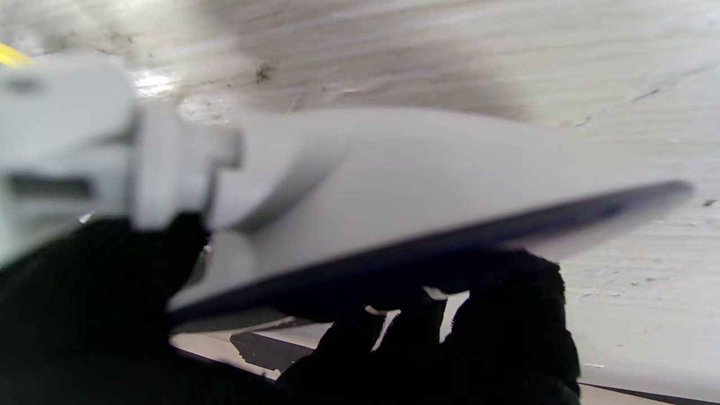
1. What is the depth value of the point at (235, 90)? In centimeters, please. Tell me briefly.
Looks like 12 cm.
2. What is the depth value of the point at (328, 67)? In centimeters, please. Tell me briefly.
Looks like 10 cm.
3. What is the depth value of the point at (648, 22)? In centimeters, please. Tell me briefly.
Looks like 7 cm.
